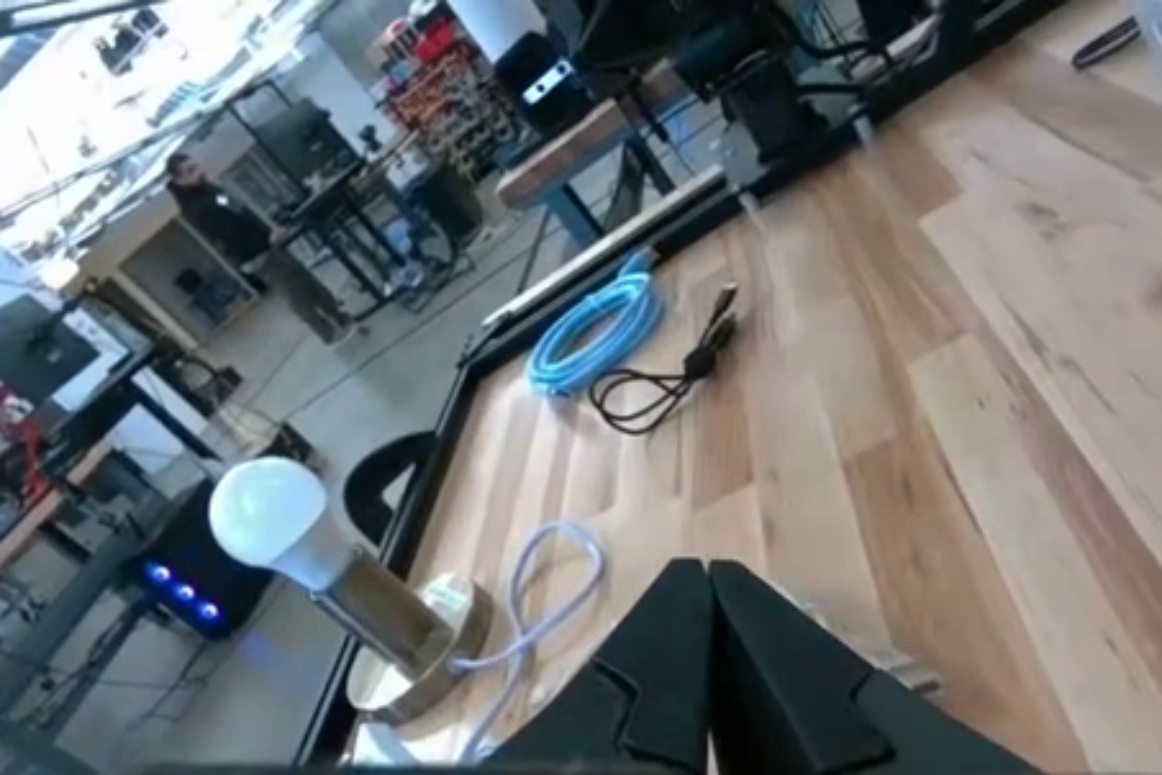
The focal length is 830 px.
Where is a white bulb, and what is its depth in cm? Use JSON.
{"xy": [275, 524], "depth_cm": 42.7}
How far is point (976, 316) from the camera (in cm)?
41.3
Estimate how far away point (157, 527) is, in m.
3.356
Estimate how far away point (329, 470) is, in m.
4.198
